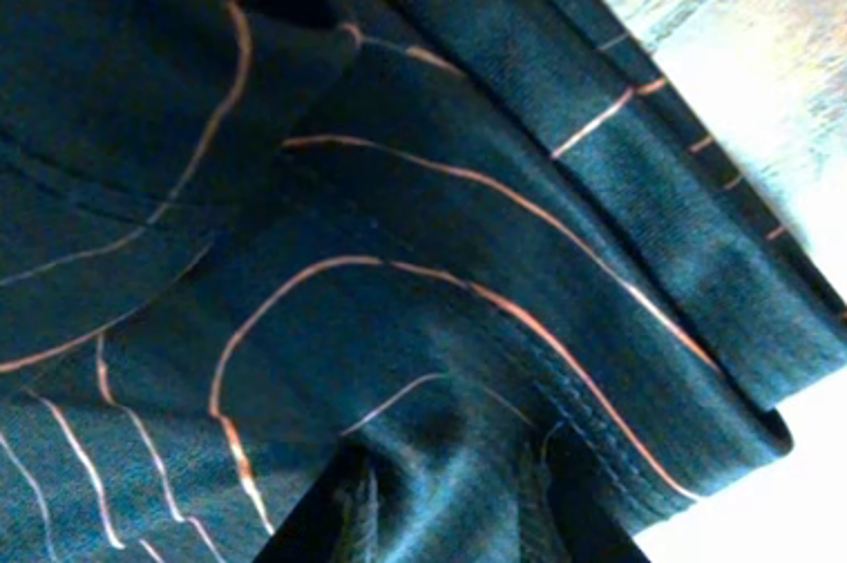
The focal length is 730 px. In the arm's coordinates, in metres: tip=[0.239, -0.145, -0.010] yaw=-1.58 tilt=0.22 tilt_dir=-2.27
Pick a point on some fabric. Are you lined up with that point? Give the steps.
Fabric: pixel (238, 191)
Spot straight below the gripper: (439, 490)
Error right in the picture ≈ -0.019 m
Error up in the picture ≈ 0.046 m
Picture right, in the arm's axes = (cos(yaw), sin(yaw)) = (cos(-1.58), sin(-1.58)) = (-0.009, -1.000)
Picture up, in the arm's axes = (-sin(yaw), cos(yaw)) = (1.000, -0.009)
Move = error right · picture right + error up · picture up = -0.019 · (-0.009, -1.000) + 0.046 · (1.000, -0.009) = (0.046, 0.019) m
Target = tip + move = (0.239, -0.145) + (0.046, 0.019) = (0.285, -0.126) m
Length of the move = √(0.046² + 0.019²) = 0.050 m
Lined up (within 0.02 m)? 0.050 ≥ 0.02, so no
